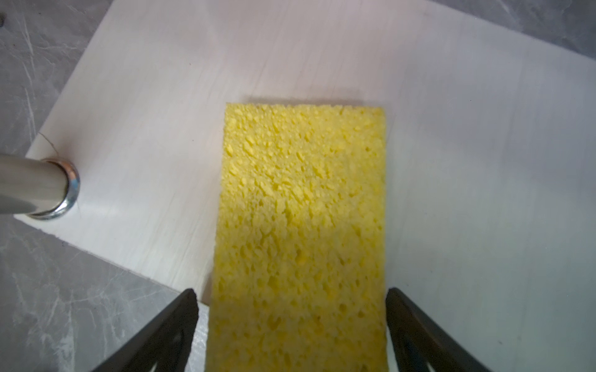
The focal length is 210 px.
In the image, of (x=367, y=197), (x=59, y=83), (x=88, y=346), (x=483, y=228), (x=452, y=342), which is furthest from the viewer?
(x=59, y=83)

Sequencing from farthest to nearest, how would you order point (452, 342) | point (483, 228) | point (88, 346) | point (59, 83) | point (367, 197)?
1. point (59, 83)
2. point (88, 346)
3. point (483, 228)
4. point (367, 197)
5. point (452, 342)

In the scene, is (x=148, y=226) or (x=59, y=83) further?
(x=59, y=83)

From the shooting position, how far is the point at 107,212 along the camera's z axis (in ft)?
0.367

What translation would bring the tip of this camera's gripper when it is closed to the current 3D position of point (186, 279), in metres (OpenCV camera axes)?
(-0.055, -0.004, 0.012)

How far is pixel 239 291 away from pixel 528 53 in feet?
0.696

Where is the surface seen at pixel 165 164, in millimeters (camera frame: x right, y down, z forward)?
(-70, -9, 117)

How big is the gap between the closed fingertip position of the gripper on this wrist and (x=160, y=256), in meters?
0.072

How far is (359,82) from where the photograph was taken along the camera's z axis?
0.416 ft

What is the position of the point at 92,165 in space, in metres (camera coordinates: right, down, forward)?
(-0.110, -0.008, 0.116)

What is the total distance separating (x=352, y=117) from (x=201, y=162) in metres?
0.084

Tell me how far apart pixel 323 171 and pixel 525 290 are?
4.84 inches

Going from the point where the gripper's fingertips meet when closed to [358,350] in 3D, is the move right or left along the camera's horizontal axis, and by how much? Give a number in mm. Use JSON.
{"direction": "right", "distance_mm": 25}

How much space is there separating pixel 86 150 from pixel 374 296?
0.538ft

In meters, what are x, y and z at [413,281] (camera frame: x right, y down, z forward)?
(0.064, 0.049, 0.109)

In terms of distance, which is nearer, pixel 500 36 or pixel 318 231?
pixel 318 231

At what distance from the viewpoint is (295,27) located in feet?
0.432

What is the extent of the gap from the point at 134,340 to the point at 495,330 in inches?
6.29

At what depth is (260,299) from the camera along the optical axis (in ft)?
0.277

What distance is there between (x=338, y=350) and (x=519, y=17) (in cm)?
32.5

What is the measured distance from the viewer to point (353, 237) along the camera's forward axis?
3.54 inches

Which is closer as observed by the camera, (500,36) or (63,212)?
(63,212)

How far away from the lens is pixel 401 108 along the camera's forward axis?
124 mm

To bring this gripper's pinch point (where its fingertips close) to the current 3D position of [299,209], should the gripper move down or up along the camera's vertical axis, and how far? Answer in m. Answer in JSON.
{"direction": "up", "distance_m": 0.039}

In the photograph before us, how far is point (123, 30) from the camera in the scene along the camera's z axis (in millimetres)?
129

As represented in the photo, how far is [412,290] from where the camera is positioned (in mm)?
108

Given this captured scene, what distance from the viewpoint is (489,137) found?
123 mm
